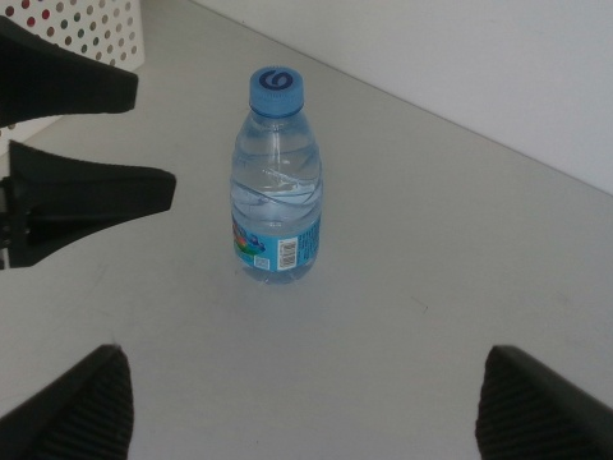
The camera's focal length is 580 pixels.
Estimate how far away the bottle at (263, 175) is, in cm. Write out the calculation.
True size ≈ 5.8 cm
Opposite edges: (231, 175), (321, 175)
Size in pixels = 321 − 231 = 90 px
Depth = focal length × true size ÷ size in pixels = 580 × 5.8 ÷ 90 = 37.4 cm
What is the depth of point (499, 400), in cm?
10.8
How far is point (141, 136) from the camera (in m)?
0.56
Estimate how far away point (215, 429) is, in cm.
36.0
